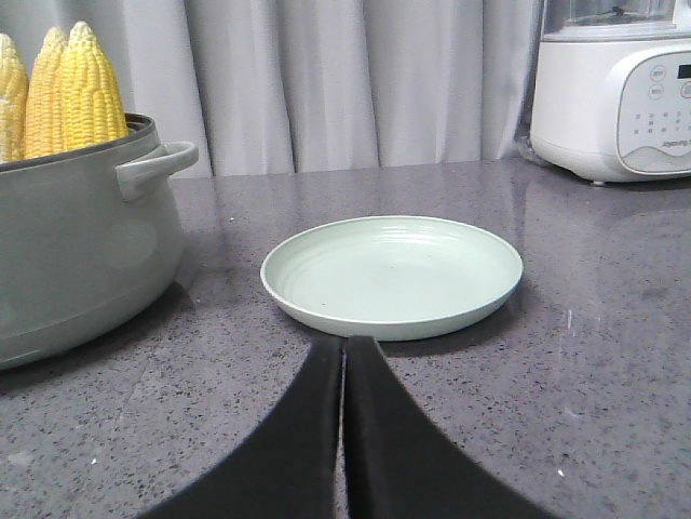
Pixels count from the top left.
Pointing the fingers straight at the corn calls for a shift of 8.1 inches to the left and 1.5 inches up.
Ignoring sideways offset, the green plate is ahead of the fingertips along the gripper's pointing direction by 12.0 inches.
Seen from the camera, the corn lies at a depth of 16.3 inches.
Measured left/right from the fingertips, the green plate sits 1.7 inches to the right.
